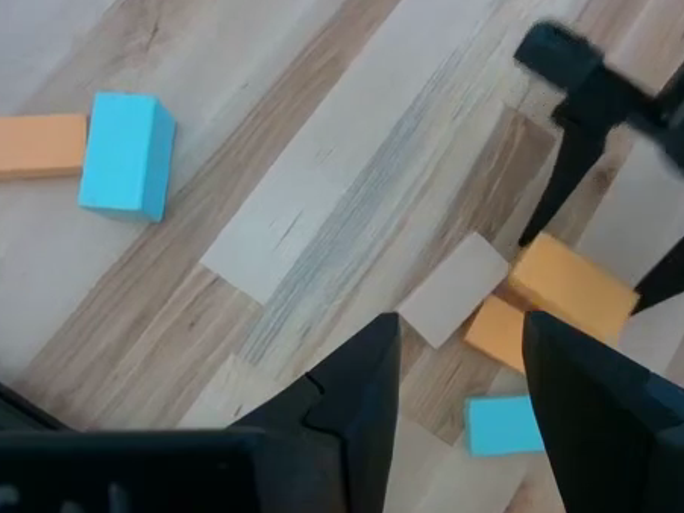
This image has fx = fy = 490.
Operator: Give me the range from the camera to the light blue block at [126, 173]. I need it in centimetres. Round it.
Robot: About 24 centimetres
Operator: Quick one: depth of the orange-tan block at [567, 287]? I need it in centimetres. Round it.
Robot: About 25 centimetres
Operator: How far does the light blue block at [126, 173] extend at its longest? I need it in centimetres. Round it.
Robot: About 6 centimetres
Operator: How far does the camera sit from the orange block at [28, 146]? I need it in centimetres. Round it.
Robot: About 25 centimetres
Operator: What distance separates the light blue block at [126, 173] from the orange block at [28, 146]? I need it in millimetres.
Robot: About 59 millimetres
